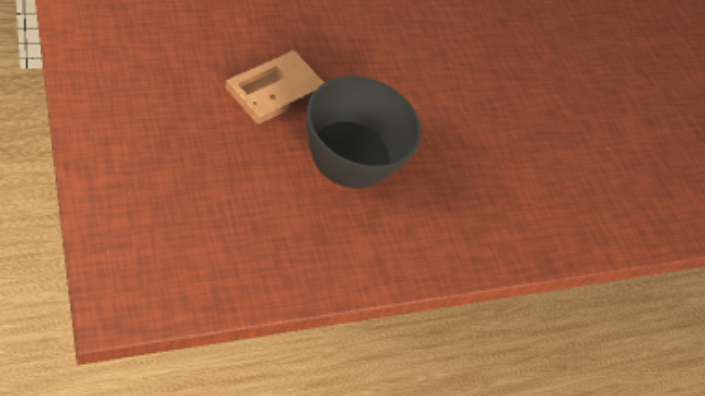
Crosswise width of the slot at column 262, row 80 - 0.9 in
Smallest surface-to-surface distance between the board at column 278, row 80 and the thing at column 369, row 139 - 1.6 in
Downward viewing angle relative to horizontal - 52°
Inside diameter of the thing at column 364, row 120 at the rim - 5.4 in
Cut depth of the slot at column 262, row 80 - 0.5 in
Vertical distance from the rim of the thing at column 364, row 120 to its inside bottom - 2.6 in
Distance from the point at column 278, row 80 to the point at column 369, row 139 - 5.8 in
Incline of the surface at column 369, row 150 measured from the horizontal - 0°
